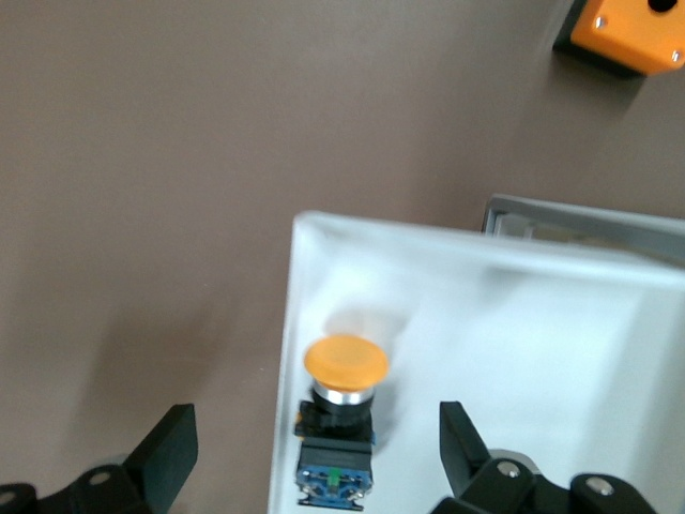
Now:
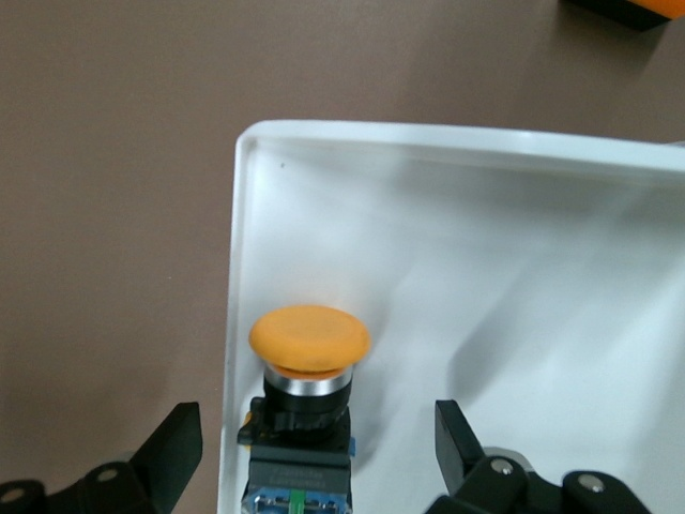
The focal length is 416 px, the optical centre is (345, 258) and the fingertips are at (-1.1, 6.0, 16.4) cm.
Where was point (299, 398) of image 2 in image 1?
[338, 405]
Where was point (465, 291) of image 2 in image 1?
[458, 326]
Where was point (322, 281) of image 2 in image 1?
[353, 317]
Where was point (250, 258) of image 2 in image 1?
[303, 301]
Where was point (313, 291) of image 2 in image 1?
[345, 324]
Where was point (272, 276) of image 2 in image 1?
[318, 312]
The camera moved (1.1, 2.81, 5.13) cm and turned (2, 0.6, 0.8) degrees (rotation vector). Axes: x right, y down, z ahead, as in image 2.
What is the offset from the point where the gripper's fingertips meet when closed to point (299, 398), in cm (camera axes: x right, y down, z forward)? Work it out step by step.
In image 1: (338, 405)
Lens distortion: small
With the camera's turn undone = (338, 405) rotated by (-2, -0.6, -0.8) degrees = (336, 422)
Parallax in x = 336 - 299 = 37 px
Pixels from centre = 336 - 345 = -9 px
Depth = (focal length * move right - pixels from centre * move ahead) / parallax = (416 * 1.1 - (-9) * 5.13) / 37 = (457.6 - (-46.17)) / 37 = 503.77 / 37 = 13.6 cm
Right of the camera = (x - centre x) * depth / focal length = (299 - 345) * 13.6 / 416 = -1.5 cm
Down from the camera = (y - centre y) * depth / focal length = (398 - 258) * 13.6 / 416 = 4.6 cm
From the fingertips = (right, down, depth) - fingertips = (-1.5, 4.6, 13.6) - (-1.1, 6.0, 16.4) = (-0.4, -1.4, -2.8) cm
Between the fingers? maybe
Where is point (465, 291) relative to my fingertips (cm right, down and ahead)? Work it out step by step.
In image 1: (458, 326)
Lens distortion: small
With the camera's turn undone = (458, 326) rotated by (-2, -0.6, -0.8) degrees = (455, 339)
Parallax in y = 339 - 291 = 48 px
Pixels from centre = 339 - 258 = 81 px
Depth = (focal length * move down - pixels from centre * move ahead) / parallax = (416 * 2.81 - 81 * 5.13) / 48 = (1168.96 - 415.53) / 48 = 753.43 / 48 = 15.7 cm
Right of the camera = (x - centre x) * depth / focal length = (465 - 345) * 15.7 / 416 = 4.5 cm
Down from the camera = (y - centre y) * depth / focal length = (291 - 258) * 15.7 / 416 = 1.2 cm
From the fingertips = (right, down, depth) - fingertips = (4.5, 1.2, 15.7) - (-1.1, 6.0, 16.4) = (5.6, -4.8, -0.7) cm
Between the fingers? no
